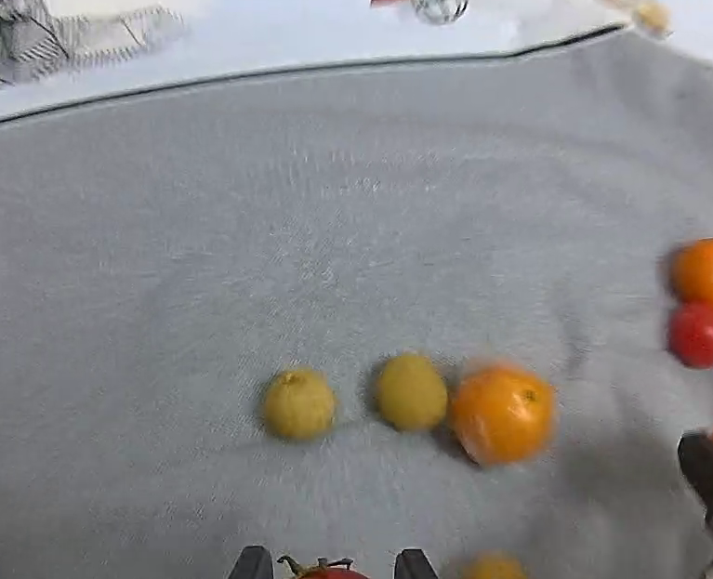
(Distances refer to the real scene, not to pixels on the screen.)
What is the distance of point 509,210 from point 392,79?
10.0cm

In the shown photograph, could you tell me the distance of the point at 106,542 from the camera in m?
0.221

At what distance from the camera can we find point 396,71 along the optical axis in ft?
1.183

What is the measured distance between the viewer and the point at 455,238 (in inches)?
12.00

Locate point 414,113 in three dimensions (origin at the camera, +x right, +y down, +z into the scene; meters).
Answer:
(0.029, -0.089, 0.343)

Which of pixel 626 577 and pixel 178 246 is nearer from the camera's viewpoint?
pixel 626 577

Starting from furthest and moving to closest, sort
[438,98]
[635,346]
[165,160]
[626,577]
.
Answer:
[438,98], [165,160], [635,346], [626,577]

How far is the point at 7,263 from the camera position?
27.6 cm

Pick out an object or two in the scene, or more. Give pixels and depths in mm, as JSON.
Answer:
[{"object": "red fruit", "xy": [699, 335], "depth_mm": 282}, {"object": "orange", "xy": [502, 415], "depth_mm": 232}]

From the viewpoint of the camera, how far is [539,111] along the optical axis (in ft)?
1.159

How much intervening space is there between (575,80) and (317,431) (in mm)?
250

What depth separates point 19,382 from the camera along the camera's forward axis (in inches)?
9.80

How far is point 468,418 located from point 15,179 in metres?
0.233

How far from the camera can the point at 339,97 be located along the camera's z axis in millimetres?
346

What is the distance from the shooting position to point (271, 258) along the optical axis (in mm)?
290

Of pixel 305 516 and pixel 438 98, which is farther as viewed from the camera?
pixel 438 98

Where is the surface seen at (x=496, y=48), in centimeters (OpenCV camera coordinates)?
(8.0, -14.0, 37.8)

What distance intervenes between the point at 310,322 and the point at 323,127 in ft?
0.355
